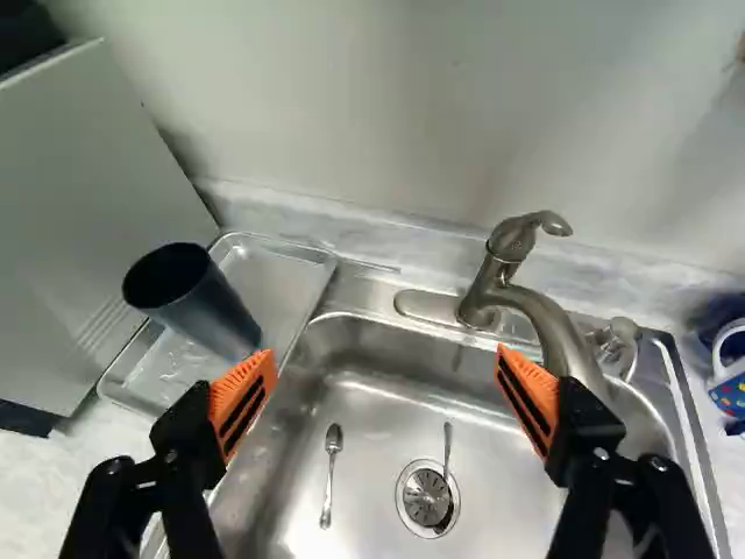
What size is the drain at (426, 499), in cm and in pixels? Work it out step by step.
Physical size ≈ 10.8 cm
Edge pixels: (396, 499), (459, 499)
Size in the image = 459 - 396 = 63 px
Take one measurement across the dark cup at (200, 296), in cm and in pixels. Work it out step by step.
Physical size ≈ 8.1 cm
Edge pixels: (179, 332), (218, 267)
Size in the image = √((218 - 179)² + (332 - 267)²) = 76 px
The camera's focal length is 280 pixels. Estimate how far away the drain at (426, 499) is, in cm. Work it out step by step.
Distance = focal length · physical size / size in the image = 280 · 10.8 / 63 = 48.0 cm
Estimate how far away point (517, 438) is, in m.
0.51
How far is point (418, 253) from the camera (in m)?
0.48
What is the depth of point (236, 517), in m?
0.35
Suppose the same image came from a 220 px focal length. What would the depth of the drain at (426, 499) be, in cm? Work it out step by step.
Distance = focal length · physical size / size in the image = 220 · 10.8 / 63 = 37.7 cm
